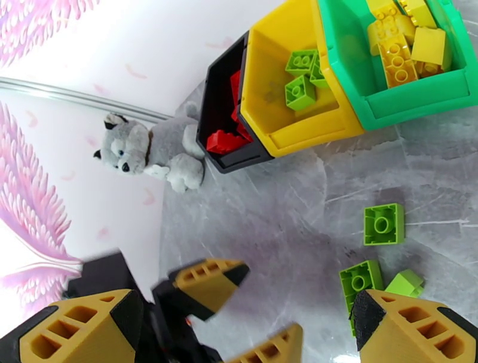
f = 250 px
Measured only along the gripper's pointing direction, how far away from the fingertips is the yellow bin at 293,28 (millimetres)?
Around 287 millimetres forward.
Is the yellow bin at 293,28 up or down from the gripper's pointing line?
For pointing at the yellow bin at 293,28, the required vertical shift in the tool frame is up.
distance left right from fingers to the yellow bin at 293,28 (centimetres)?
Maybe 6.0 centimetres to the right.
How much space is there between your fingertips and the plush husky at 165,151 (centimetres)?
Roughly 42.0 centimetres.
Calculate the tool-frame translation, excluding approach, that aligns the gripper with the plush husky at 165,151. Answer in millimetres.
Shift 157 millimetres to the left and 76 millimetres down.
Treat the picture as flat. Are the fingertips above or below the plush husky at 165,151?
The fingertips appear below the plush husky at 165,151 in the picture.
